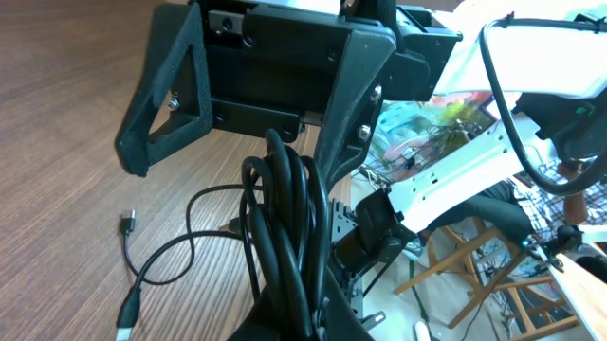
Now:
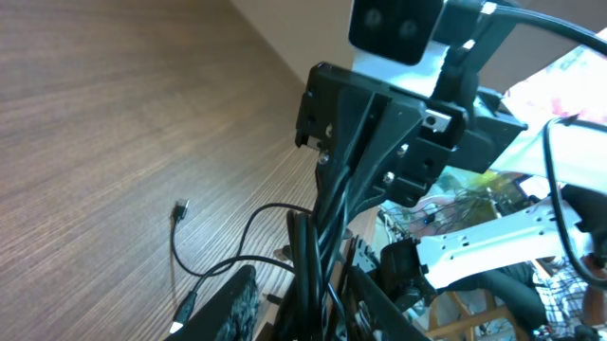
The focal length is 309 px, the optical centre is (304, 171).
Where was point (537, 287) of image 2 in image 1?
[519, 201]
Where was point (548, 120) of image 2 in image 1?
[484, 25]
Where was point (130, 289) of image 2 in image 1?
[85, 323]
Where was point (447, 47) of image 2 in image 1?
out of view
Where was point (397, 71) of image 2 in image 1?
out of view
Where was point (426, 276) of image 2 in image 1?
[402, 222]
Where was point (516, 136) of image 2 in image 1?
[452, 50]
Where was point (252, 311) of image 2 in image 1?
on the gripper
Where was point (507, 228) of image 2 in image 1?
[472, 155]
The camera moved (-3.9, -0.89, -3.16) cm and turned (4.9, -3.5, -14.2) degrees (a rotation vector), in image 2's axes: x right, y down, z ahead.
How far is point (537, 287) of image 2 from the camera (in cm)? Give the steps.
Match in image 1: (519, 201)
Lens distortion: small
Corrected for the turn = (519, 201) rotated by (-4.9, 3.5, 14.2) degrees = (534, 288)
Disparity in x = 534 − 537 = -3 px, too small to triangulate
Depth ≈ 159.0 cm
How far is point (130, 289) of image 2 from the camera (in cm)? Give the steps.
Match in image 1: (85, 323)
Lens distortion: small
Corrected for the turn = (85, 323) rotated by (-4.9, 3.5, 14.2) degrees = (71, 292)
Disparity in x = 71 − 130 = -59 px
Pixels from centre = 71 − 304 = -233 px
Depth = (focal length × move right − pixels from centre × move ahead) / disparity = (309 × (-3.9) − (-233) × (-3.16)) / (-59) = (-1205.1 − 736.28) / (-59) = -1941.38 / (-59) = 32.9 cm
